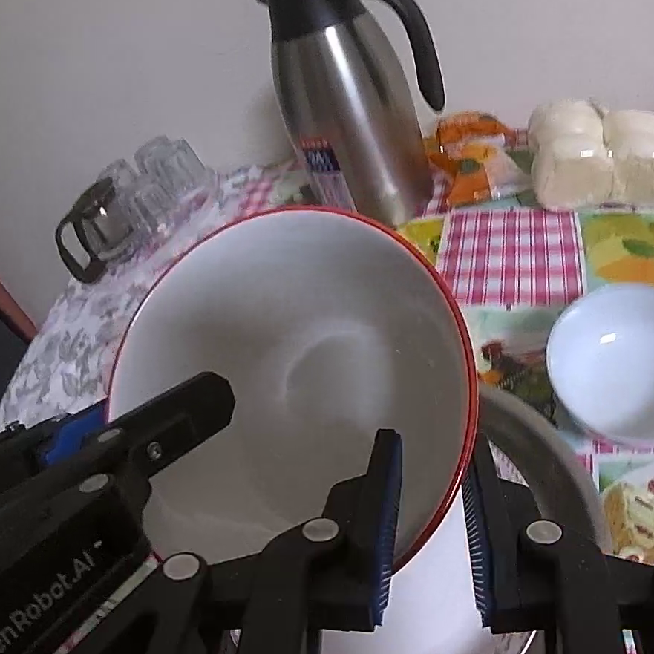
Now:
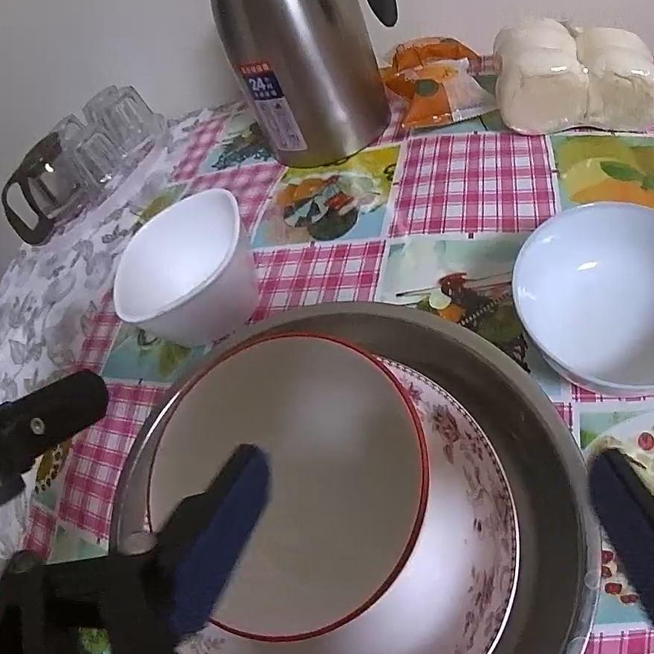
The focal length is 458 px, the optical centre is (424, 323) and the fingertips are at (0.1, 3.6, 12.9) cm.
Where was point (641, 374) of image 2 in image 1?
[651, 430]
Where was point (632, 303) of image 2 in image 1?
[645, 370]
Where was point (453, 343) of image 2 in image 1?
[497, 406]
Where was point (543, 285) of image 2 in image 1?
[570, 355]
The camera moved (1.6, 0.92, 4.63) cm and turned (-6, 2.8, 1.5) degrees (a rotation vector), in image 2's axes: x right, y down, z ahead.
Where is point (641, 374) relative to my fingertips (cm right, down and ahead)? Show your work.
Same point in image 1: (651, 430)
Lens distortion: too large to triangulate
Depth by eye ~ 21.8 cm
Right of the camera ~ 11.2 cm
Down from the camera ~ 2.6 cm
Offset = (right, down, depth) - fingertips = (11.2, 2.6, 21.8) - (0.1, 3.6, 12.9) = (11.1, -1.0, 8.9) cm
If I closed now, would that point be between the fingertips? no
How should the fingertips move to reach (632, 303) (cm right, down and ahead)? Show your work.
Same point in image 1: (645, 370)
Lens distortion: too large to triangulate
Depth by eye ~ 24.4 cm
Right of the camera ~ 11.9 cm
Down from the camera ~ -1.2 cm
Offset = (right, down, depth) - fingertips = (11.9, -1.2, 24.4) - (0.1, 3.6, 12.9) = (11.8, -4.8, 11.5) cm
If I closed now, would that point be between the fingertips? no
